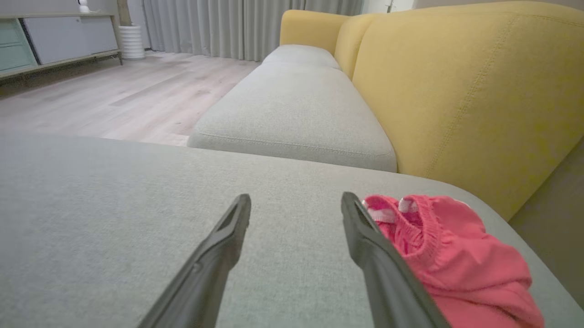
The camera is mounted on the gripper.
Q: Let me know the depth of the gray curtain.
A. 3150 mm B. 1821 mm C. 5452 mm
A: A
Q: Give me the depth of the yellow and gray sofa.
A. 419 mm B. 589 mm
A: A
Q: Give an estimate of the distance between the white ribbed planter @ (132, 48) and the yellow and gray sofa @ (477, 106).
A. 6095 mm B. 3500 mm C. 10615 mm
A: B
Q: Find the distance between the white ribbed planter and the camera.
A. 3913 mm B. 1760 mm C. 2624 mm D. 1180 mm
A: C
